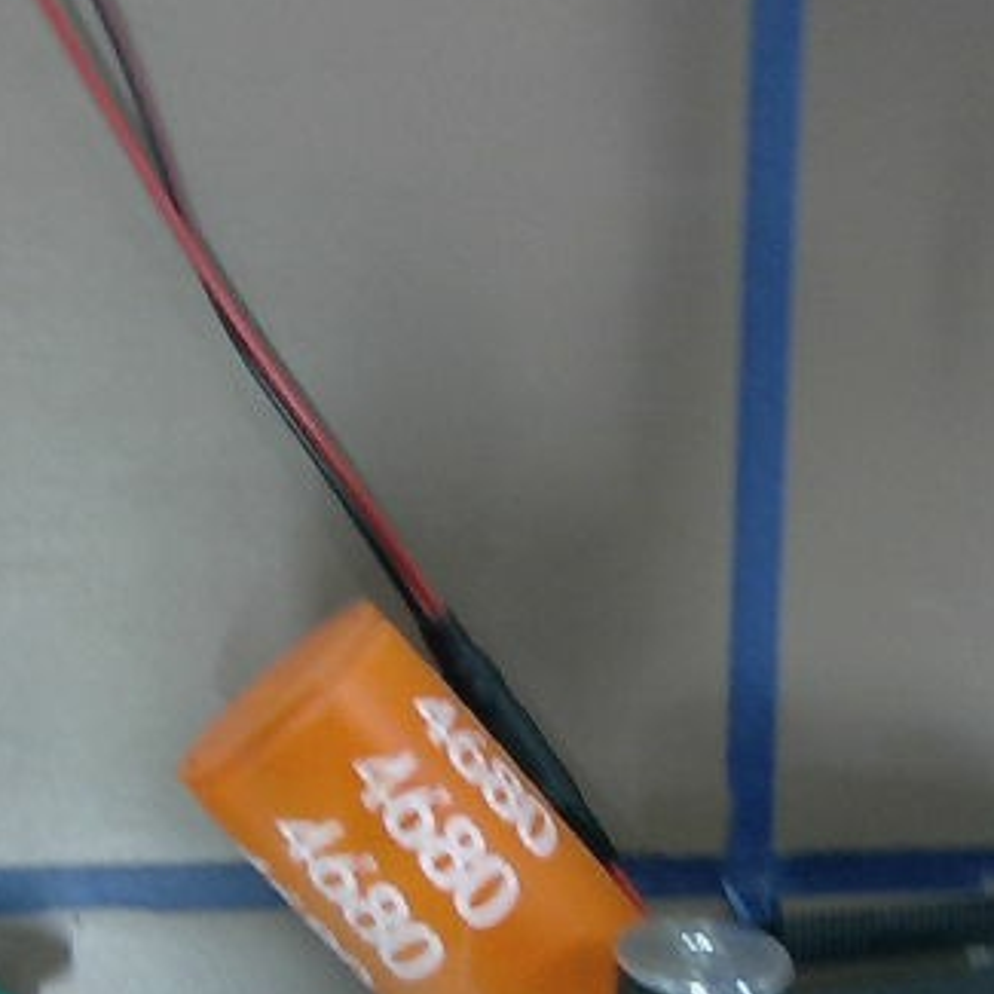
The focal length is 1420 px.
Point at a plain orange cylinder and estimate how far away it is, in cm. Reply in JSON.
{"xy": [353, 775], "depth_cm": 23.1}
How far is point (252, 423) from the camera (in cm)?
26.3
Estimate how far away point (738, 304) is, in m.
0.266
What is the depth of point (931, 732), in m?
0.287
